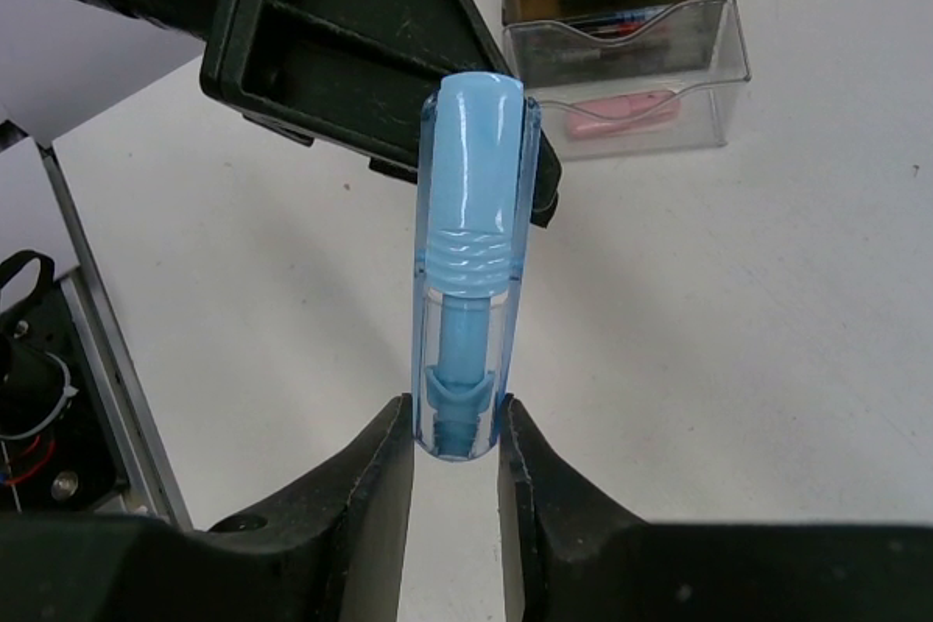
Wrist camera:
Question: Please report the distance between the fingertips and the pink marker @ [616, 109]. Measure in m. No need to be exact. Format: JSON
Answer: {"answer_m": 0.38}

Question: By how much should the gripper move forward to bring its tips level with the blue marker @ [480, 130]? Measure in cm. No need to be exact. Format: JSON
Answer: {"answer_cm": 3}

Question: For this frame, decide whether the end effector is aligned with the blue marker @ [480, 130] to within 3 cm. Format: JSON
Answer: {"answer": false}

